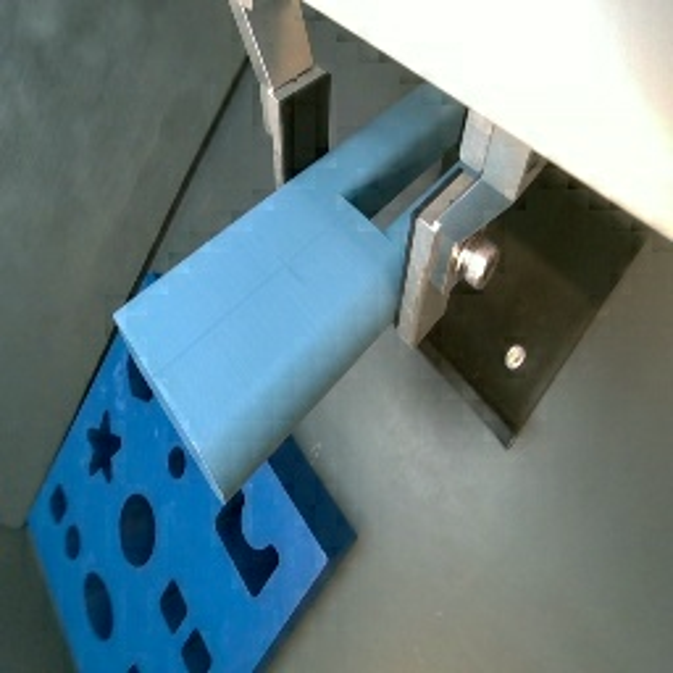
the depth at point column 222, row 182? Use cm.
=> Point column 222, row 182 sits about 38.4cm away.
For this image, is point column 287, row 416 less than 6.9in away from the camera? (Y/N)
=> Y
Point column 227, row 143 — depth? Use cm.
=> 38.5cm.
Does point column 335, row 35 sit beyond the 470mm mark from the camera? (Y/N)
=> N
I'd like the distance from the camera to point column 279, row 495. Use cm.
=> It's 27.3cm away.
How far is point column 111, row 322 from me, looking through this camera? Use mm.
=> Maybe 421mm.
